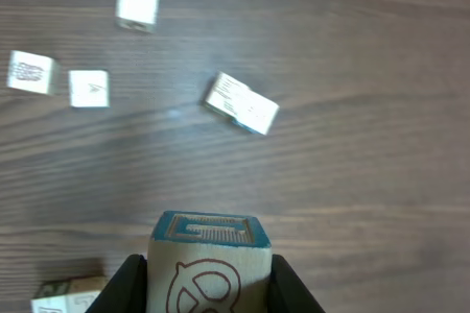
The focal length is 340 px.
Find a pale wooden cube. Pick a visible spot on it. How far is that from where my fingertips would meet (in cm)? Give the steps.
Where the fingertips would meet: pixel (194, 275), depth ≈ 9.5 cm
Pale wooden cube: pixel (209, 249), depth ≈ 7.9 cm
Forward = object depth - fingertip depth = 7.9 - 9.5 = -1.6 cm
Right of the fingertips ≈ 0.4 cm
Down from the fingertips ≈ -1.2 cm
Distance = sqrt(forward^2 + right^2 + down^2) = sqrt((-1.6)^2 + 0.4^2 + (-1.2)^2) = 2.0 cm
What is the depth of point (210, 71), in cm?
33.0
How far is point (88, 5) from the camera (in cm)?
31.0
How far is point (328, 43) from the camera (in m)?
0.344
